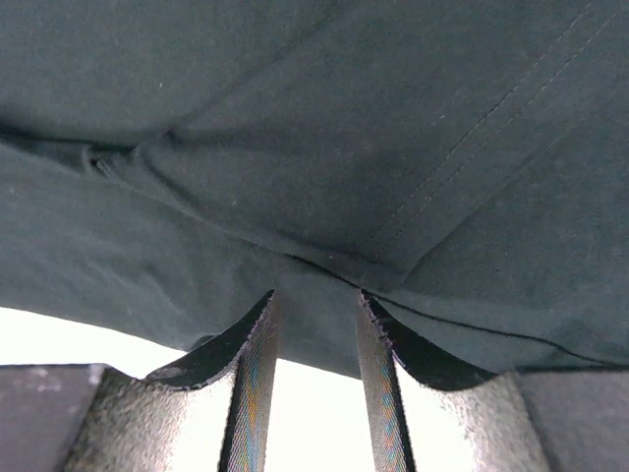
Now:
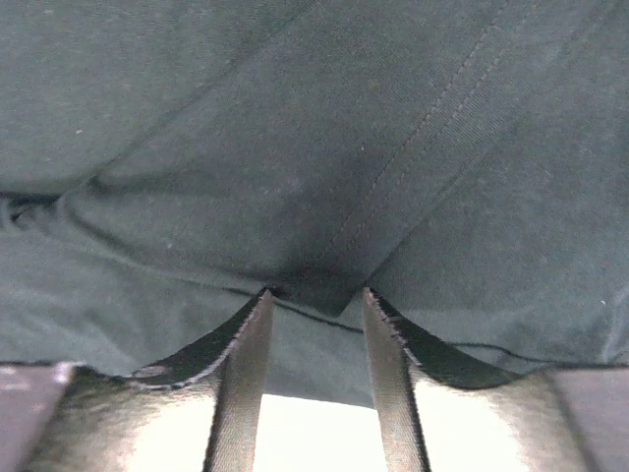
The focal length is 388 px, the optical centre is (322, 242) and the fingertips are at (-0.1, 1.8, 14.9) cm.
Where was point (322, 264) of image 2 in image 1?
[381, 236]
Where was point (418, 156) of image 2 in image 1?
[498, 131]
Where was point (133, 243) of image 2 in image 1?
[200, 196]
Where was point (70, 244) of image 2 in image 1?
[140, 193]
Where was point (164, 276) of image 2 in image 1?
[224, 233]
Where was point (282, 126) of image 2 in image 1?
[362, 89]
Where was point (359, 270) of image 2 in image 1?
[417, 246]
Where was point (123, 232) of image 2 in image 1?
[192, 185]
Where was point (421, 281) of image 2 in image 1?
[481, 261]
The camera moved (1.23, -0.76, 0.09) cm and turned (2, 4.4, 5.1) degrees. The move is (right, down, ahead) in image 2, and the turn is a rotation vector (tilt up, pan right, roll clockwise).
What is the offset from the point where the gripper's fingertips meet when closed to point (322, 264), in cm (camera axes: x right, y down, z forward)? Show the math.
In image 1: (381, 236)
Lens distortion: small
With the camera's turn undone = (381, 236) rotated by (-2, -4.4, -5.1) degrees = (351, 246)
Shift in x = 351 - 322 = 29 px
Pixels from centre = 351 - 322 = 29 px
Depth = (focal length × move right - pixels from centre × move ahead) / shift = (388 × 1.23 - 29 × 0.09) / 29 = (477.24 - 2.61) / 29 = 474.63 / 29 = 16.4 cm
Right of the camera = (x - centre x) × depth / focal length = (322 - 322) × 16.4 / 388 = 0.0 cm
Down from the camera = (y - centre y) × depth / focal length = (264 - 242) × 16.4 / 388 = 0.9 cm
Offset = (right, down, depth) - fingertips = (0.0, 0.9, 16.4) - (-0.1, 1.8, 14.9) = (0.1, -0.9, 1.5) cm
Would closing now pinch that exact spot? no
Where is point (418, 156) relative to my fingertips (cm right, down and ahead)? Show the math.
In image 1: (498, 131)
Lens distortion: small
With the camera's turn undone = (498, 131) rotated by (-2, -4.4, -5.1) degrees = (452, 135)
Shift in x = 452 - 418 = 34 px
Pixels from centre = 452 - 322 = 130 px
Depth = (focal length × move right - pixels from centre × move ahead) / shift = (388 × 1.23 - 130 × 0.09) / 34 = (477.24 - 11.7) / 34 = 465.54 / 34 = 13.7 cm
Right of the camera = (x - centre x) × depth / focal length = (418 - 322) × 13.7 / 388 = 3.4 cm
Down from the camera = (y - centre y) × depth / focal length = (156 - 242) × 13.7 / 388 = -3.0 cm
Offset = (right, down, depth) - fingertips = (3.4, -3.0, 13.7) - (-0.1, 1.8, 14.9) = (3.5, -4.8, -1.2) cm
Would closing now pinch that exact spot? no
